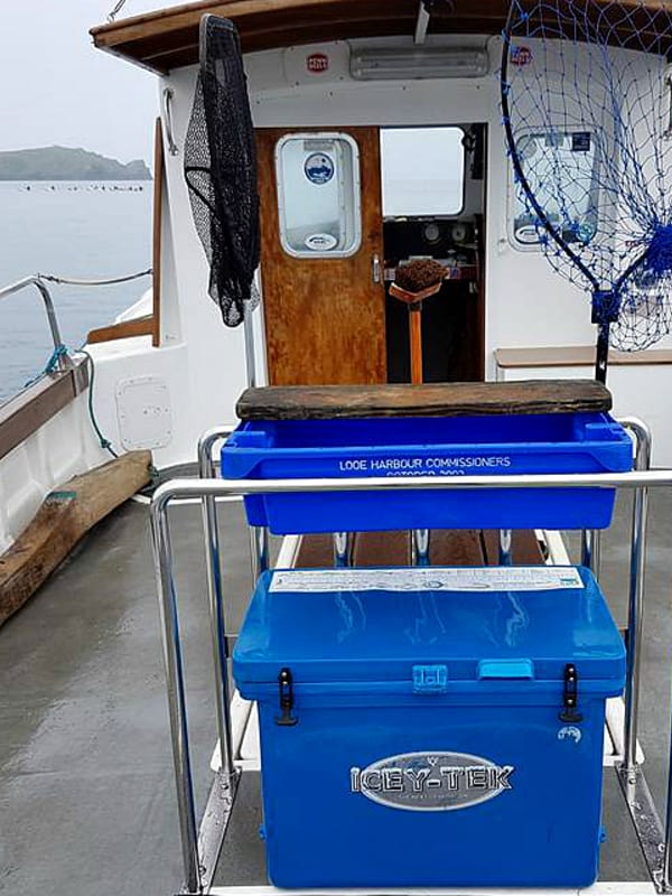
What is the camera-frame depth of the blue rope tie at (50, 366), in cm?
448.2
